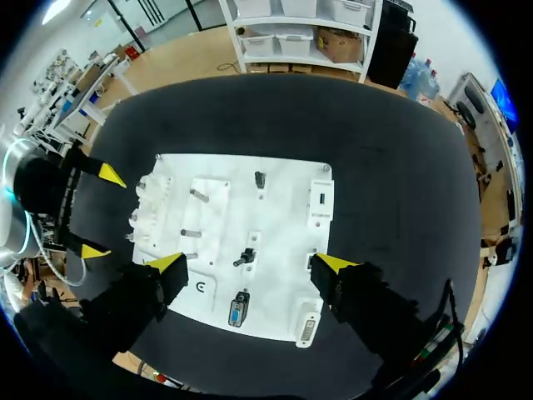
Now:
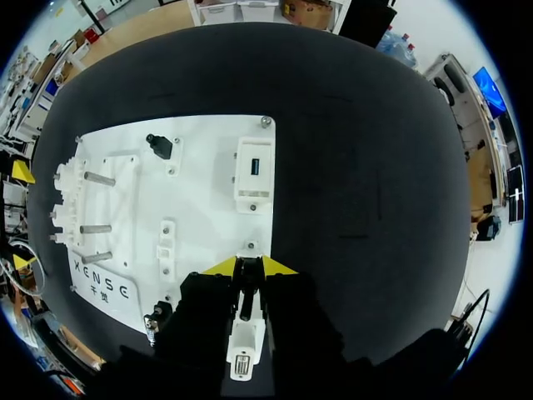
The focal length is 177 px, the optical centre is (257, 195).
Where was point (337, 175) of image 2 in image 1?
[370, 205]
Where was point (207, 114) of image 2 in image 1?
[283, 157]
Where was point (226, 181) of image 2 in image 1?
[300, 206]
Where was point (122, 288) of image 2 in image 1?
[199, 284]
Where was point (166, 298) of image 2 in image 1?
[244, 290]
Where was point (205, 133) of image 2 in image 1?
[284, 172]
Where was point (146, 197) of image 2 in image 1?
[237, 213]
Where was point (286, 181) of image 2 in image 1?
[337, 208]
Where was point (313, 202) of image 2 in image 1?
[354, 223]
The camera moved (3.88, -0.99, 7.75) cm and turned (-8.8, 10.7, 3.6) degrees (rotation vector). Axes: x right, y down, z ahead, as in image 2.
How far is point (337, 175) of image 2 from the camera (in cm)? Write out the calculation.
Match in image 1: (370, 205)
Lens distortion: too large to triangulate
Depth ≈ 16.0 cm
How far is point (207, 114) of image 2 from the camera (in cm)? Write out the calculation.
Match in image 1: (283, 157)
Lens distortion: too large to triangulate
Depth ≈ 16.4 cm
